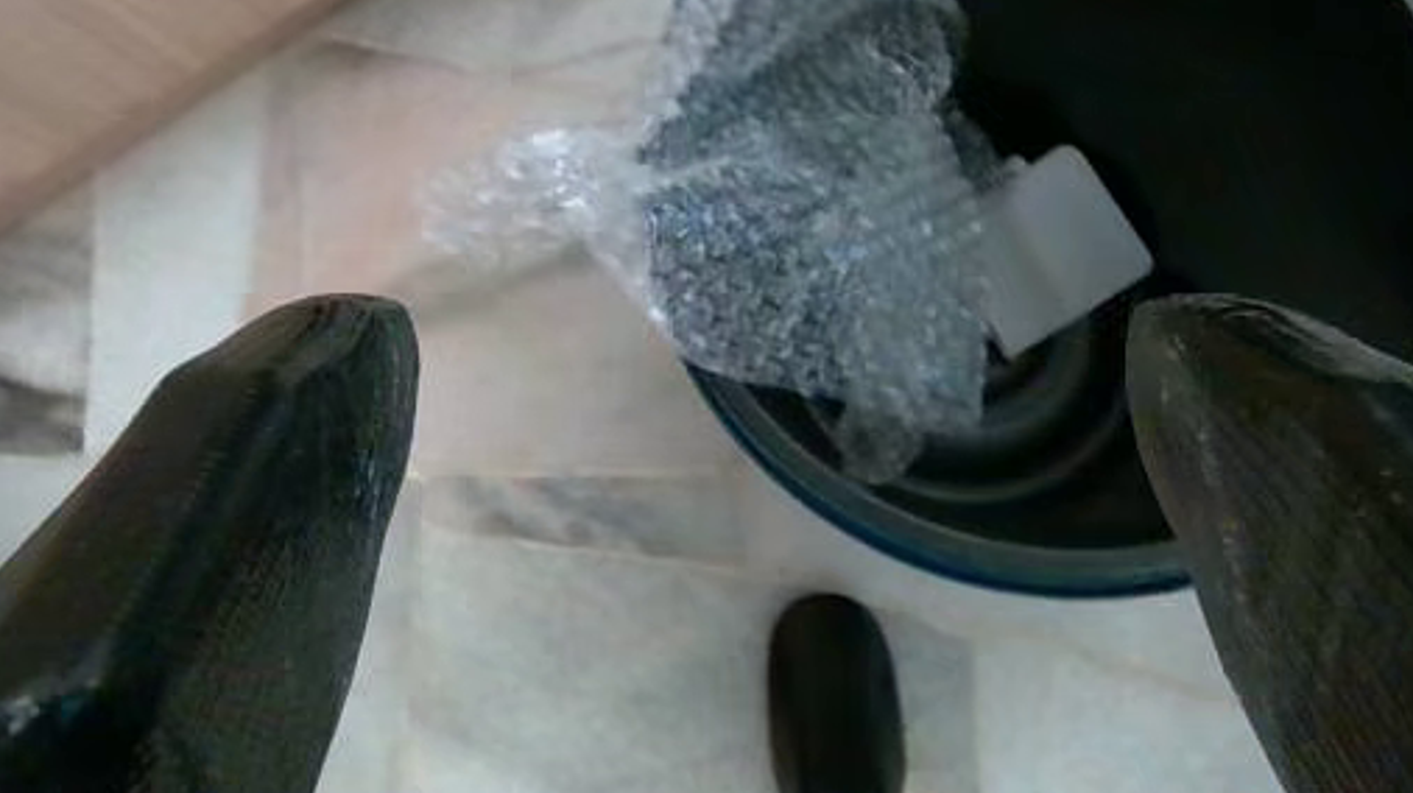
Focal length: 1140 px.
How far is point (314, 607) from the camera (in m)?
0.077
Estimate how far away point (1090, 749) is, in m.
0.605
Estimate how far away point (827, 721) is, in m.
0.581
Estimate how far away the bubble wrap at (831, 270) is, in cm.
46.0
